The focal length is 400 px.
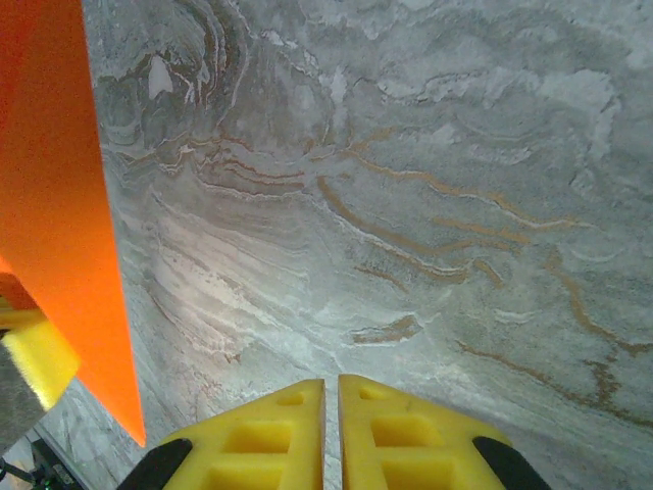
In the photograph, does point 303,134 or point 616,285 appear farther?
point 303,134

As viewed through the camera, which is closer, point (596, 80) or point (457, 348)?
point (596, 80)

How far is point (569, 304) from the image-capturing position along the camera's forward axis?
0.083 m

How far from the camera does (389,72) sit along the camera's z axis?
102mm

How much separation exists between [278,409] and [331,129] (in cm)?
7.9

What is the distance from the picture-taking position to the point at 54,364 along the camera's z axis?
149 mm

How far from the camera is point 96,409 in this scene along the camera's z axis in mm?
303

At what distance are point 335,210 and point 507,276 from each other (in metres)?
0.052

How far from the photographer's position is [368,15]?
0.341ft

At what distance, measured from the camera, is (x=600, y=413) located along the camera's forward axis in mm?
82

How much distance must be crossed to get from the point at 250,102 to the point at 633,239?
4.61 inches

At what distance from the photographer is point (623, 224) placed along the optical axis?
0.245 ft

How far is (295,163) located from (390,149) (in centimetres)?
3.6

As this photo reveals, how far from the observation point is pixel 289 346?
0.143m

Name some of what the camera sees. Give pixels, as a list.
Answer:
- paper plane [61,204]

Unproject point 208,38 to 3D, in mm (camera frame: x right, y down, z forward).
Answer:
(-45, -78, 149)

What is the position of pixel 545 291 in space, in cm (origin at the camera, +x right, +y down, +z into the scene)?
(4.7, 1.0, 8.5)

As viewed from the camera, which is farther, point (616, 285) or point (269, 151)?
point (269, 151)
